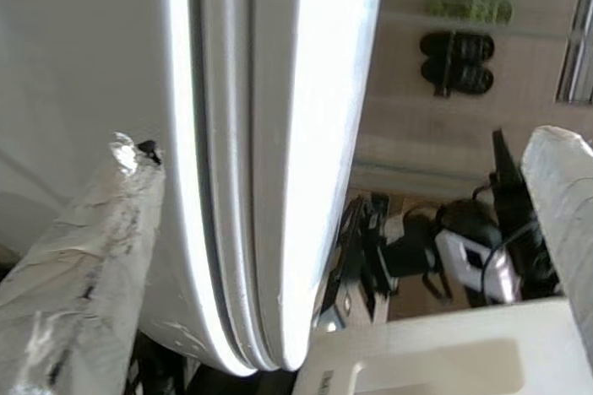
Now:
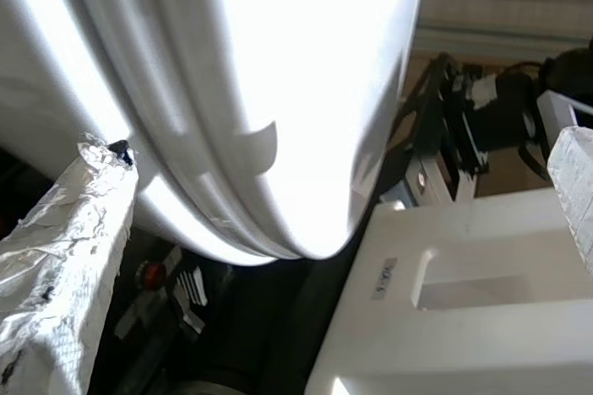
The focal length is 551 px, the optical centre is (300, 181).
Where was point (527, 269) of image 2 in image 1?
[433, 378]
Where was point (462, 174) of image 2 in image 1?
[378, 297]
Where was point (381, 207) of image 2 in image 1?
[318, 328]
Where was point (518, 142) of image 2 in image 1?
[422, 271]
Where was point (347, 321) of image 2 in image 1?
out of view
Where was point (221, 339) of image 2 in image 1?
out of view
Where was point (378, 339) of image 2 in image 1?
out of view
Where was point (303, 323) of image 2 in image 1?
out of view
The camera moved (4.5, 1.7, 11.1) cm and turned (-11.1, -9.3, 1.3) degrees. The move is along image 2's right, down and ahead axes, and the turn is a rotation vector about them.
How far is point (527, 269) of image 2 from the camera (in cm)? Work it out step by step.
Match in image 1: (433, 378)
Lens distortion: small
With the camera's turn undone = (433, 378) rotated by (11.1, 9.3, -1.3) degrees = (527, 267)
Disparity in y = 267 - 269 = -2 px, too small to triangulate
Depth: about 35.1 cm
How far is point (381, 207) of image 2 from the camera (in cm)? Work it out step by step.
Match in image 1: (318, 328)
Lens distortion: small
With the camera's turn undone = (318, 328) rotated by (11.1, 9.3, -1.3) degrees = (409, 218)
Disparity in x = 409 - 381 = 28 px
Pixels from centre = 409 - 300 = 109 px
Depth = (focal length * move right - pixels from centre * move ahead) / disparity = (551 * 4.5 - 109 * 11.1) / 28 = (2479.5 - 1209.9) / 28 = 1269.6 / 28 = 45.3 cm
